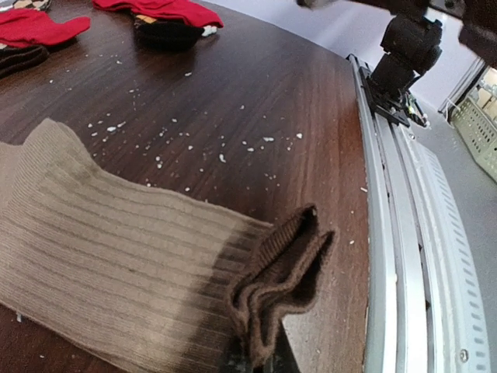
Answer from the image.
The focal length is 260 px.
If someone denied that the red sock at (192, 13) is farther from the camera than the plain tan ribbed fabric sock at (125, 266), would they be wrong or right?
wrong

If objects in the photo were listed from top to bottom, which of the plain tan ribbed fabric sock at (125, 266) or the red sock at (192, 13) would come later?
the plain tan ribbed fabric sock

